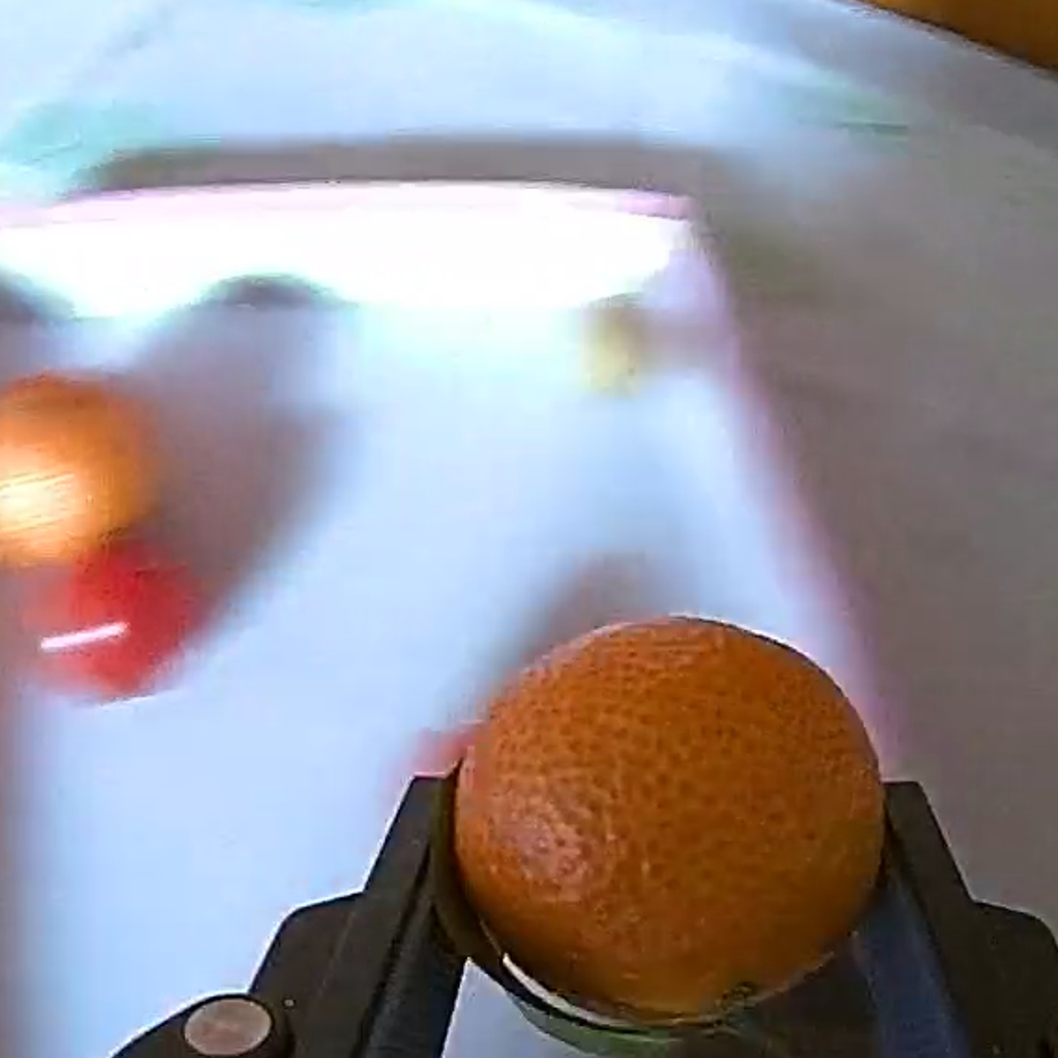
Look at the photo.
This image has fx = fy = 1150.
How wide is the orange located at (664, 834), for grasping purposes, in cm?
3.8 cm
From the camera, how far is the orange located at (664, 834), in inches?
3.6 in
